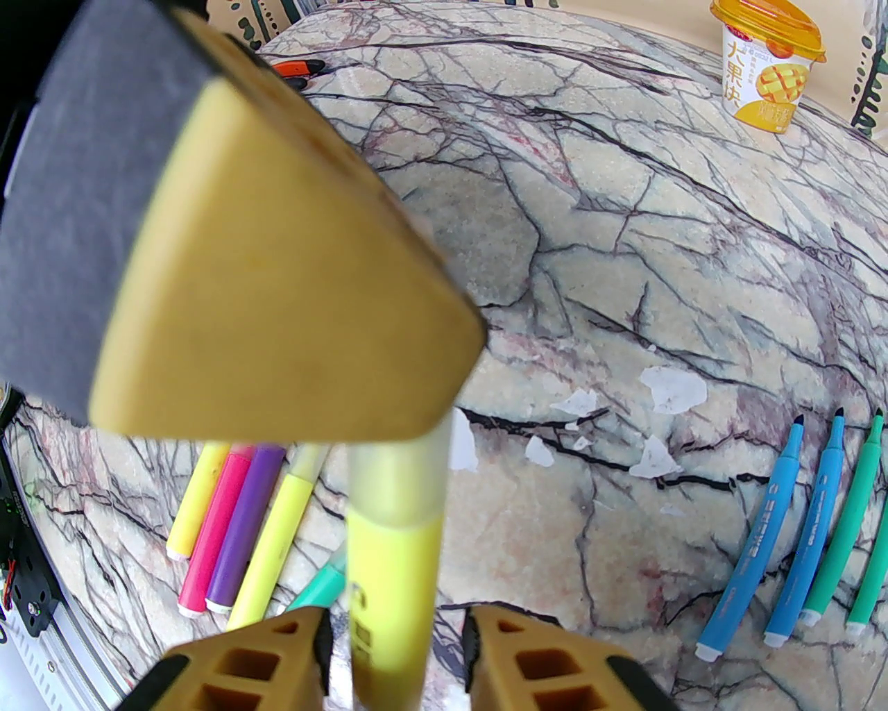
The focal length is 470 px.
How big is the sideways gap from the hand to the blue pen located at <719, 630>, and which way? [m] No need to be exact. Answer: Right by 0.13 m
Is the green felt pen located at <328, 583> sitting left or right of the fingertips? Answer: Left
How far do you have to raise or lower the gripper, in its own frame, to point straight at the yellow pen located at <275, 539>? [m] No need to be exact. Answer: Down by 0.09 m
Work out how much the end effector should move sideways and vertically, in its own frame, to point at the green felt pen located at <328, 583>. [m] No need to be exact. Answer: Left by 0.03 m / down by 0.09 m
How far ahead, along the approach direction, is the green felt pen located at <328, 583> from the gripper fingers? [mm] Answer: 67 mm
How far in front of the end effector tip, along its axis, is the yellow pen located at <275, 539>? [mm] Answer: 88 mm
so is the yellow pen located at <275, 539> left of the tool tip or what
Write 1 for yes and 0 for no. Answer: 1
